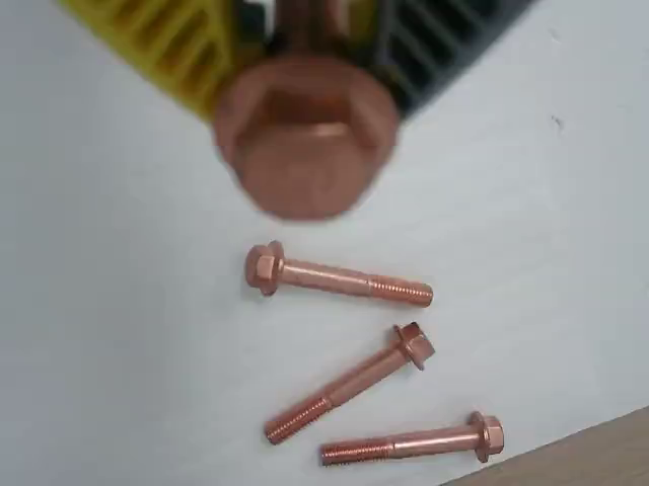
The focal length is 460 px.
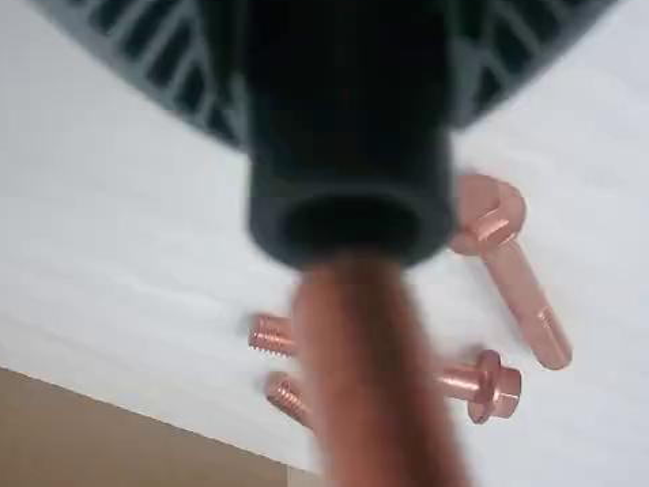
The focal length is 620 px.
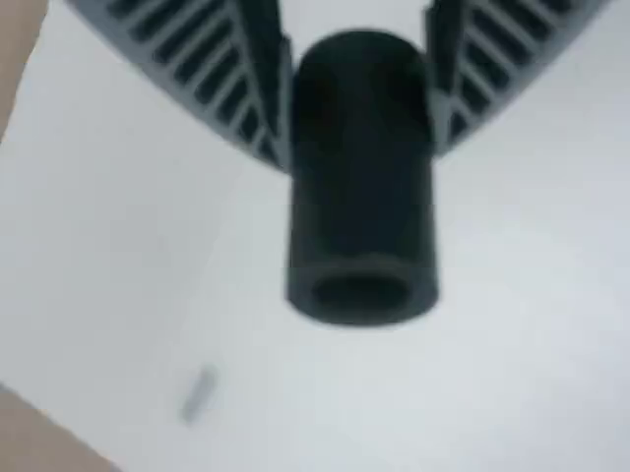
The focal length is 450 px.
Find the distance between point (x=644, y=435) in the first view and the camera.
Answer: That's 0.235 m.
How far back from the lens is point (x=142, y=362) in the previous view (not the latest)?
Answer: Approximately 0.240 m.
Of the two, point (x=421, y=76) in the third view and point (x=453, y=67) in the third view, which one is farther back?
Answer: It's point (x=421, y=76) in the third view.
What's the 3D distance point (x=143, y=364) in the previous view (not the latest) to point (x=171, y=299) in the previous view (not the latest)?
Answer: 0.030 m
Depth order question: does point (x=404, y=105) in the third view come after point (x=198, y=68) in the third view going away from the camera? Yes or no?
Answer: yes
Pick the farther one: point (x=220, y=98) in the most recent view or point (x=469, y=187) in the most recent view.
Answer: I think point (x=469, y=187) in the most recent view.
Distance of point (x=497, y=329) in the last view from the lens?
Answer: Looks like 0.340 m.
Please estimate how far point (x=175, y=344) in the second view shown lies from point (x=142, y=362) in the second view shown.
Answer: Looks like 0.016 m.
